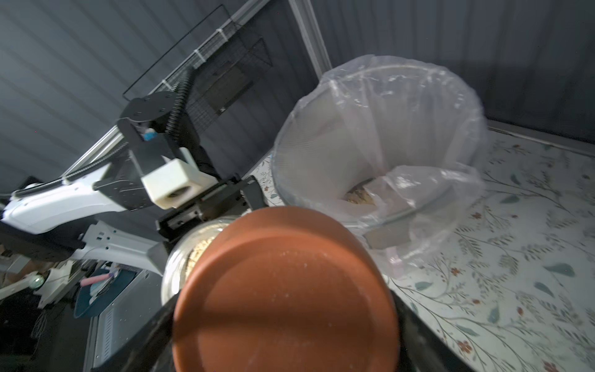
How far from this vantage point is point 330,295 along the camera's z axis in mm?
71

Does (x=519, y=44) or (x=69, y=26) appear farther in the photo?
(x=69, y=26)

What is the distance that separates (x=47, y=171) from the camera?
0.552m

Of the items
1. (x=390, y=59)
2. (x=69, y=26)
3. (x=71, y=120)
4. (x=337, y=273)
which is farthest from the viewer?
(x=71, y=120)

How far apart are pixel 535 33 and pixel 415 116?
9.96 inches

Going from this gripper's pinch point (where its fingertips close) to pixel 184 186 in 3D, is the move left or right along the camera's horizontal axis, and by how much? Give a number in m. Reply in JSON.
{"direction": "left", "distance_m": 0.082}

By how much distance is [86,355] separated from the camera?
71.5 cm

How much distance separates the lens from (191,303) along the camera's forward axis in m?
0.072

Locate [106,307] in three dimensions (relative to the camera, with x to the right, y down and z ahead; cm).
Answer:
(-69.9, 44.9, 80.1)

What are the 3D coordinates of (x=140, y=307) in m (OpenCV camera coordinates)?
(-0.507, 0.401, 0.716)

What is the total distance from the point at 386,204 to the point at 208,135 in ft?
2.199

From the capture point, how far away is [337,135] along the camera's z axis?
0.402 m

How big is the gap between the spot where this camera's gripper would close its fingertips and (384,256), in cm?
21.3

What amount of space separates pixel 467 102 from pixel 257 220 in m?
0.276

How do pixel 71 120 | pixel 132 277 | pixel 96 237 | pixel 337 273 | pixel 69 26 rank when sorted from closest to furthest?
pixel 337 273, pixel 96 237, pixel 69 26, pixel 71 120, pixel 132 277

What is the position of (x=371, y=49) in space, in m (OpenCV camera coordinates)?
(0.246, -0.369, 0.619)

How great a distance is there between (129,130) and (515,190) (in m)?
0.633

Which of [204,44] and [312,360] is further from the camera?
[204,44]

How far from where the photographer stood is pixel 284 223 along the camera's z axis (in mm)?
73

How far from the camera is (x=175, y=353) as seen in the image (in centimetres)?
7.5

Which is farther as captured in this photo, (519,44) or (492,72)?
(492,72)

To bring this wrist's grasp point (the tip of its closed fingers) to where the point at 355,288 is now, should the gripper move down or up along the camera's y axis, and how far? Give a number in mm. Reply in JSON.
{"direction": "up", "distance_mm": 17}

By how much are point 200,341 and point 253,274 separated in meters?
0.031

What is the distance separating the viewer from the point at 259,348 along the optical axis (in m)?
0.074

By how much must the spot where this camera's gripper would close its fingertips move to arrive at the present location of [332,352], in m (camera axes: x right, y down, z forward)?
(0.015, 0.006, -0.021)

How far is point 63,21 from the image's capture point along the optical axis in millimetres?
459

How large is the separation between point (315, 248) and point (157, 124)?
0.222 metres
